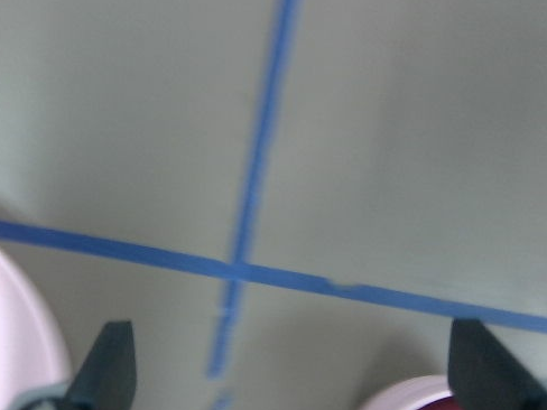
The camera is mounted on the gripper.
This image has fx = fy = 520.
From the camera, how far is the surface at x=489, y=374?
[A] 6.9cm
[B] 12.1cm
B
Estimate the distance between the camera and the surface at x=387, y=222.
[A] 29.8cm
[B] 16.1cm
A
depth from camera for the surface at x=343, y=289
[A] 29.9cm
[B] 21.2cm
A
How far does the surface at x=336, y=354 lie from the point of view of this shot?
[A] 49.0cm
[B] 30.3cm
B
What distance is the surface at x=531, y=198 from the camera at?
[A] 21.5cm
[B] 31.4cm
B
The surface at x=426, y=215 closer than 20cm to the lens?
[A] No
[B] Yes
A
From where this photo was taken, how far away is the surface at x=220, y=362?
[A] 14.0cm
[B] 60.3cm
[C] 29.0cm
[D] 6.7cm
C
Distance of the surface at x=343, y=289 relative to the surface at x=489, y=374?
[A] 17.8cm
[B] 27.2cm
A
